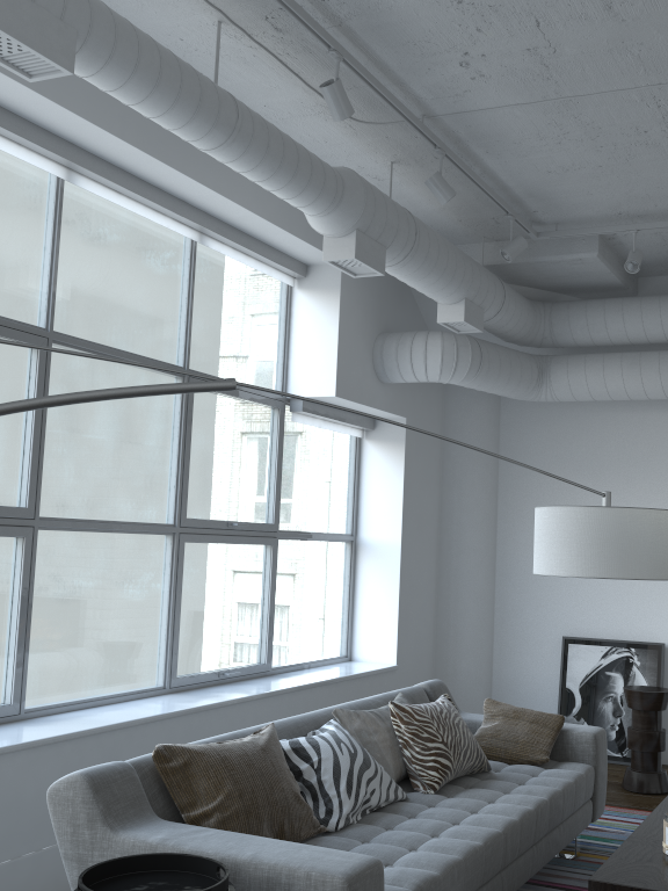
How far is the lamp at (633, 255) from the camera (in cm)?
574.8
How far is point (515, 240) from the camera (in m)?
5.556
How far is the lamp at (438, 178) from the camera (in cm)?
469.9
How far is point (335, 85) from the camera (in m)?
3.760
